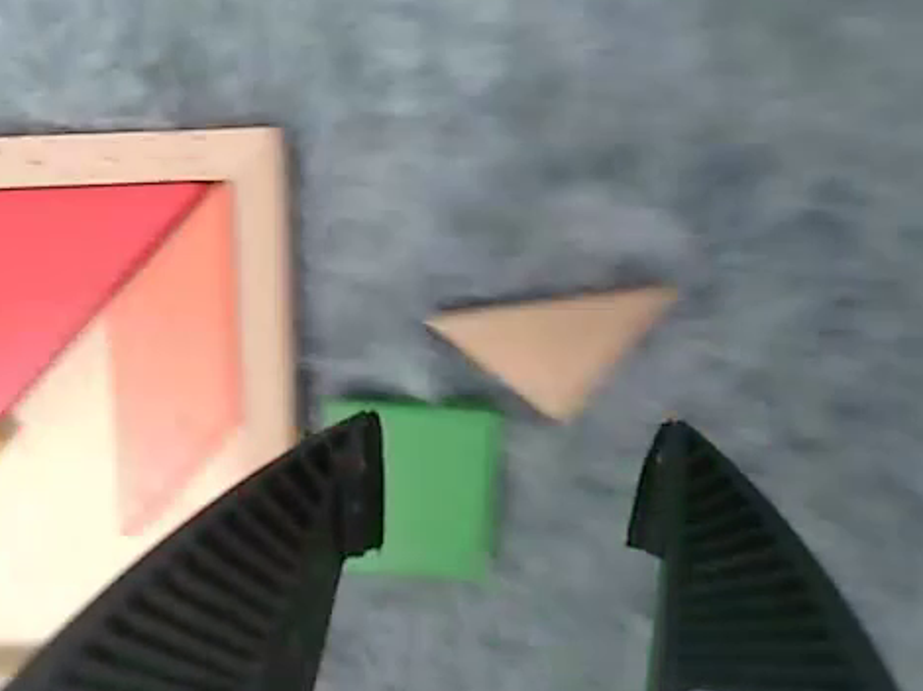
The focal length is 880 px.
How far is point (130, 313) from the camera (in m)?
0.174
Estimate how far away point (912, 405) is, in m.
0.185
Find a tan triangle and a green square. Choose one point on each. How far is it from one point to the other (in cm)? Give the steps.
Tan triangle: at (554, 342), depth ≈ 17.5 cm
Green square: at (427, 487), depth ≈ 17.8 cm
Offset in the image plane ≈ 3.9 cm
Depth offset = 17.8 - 17.5 = 0.3 cm
Total distance = √(offset in the image plane² + depth offset²) = √(3.9² + 0.3²) = 3.9 cm
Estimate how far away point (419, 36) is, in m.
0.171
